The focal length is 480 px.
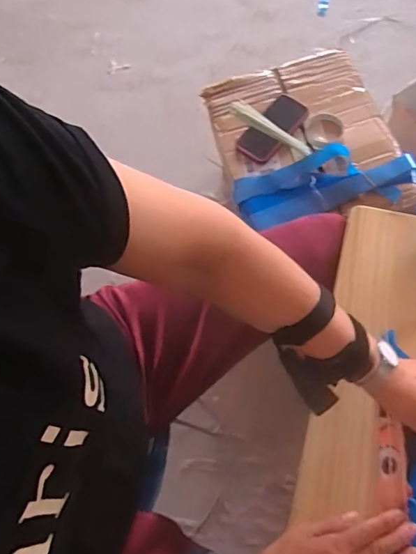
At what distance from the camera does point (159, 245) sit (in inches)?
15.86

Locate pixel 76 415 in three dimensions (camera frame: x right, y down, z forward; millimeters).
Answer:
(-83, 90, 351)

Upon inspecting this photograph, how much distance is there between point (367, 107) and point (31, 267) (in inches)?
35.73

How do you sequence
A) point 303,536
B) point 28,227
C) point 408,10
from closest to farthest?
point 28,227, point 303,536, point 408,10

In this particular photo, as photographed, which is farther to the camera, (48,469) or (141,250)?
(141,250)

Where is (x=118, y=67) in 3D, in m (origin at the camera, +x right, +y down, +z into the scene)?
(-0.280, -0.698, 1.610)

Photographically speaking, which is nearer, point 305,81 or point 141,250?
point 141,250

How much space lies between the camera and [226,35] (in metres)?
1.638

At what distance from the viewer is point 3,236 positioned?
0.274 meters

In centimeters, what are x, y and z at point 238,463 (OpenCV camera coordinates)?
(8.0, 40.6, 110.0)

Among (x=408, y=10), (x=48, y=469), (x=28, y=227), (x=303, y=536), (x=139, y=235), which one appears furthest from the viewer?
(x=408, y=10)

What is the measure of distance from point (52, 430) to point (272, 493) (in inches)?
33.46

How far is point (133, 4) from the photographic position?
1721mm

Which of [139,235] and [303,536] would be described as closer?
[139,235]

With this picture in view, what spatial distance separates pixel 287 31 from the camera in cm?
154.9

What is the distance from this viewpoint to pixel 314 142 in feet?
3.185

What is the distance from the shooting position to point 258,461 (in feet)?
3.599

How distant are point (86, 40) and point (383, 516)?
65.31 inches

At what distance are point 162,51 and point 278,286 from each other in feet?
4.701

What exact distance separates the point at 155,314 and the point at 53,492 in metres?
0.301

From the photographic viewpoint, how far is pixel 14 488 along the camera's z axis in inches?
12.25

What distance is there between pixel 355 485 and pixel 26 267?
437mm

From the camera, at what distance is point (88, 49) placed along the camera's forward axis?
5.395 feet
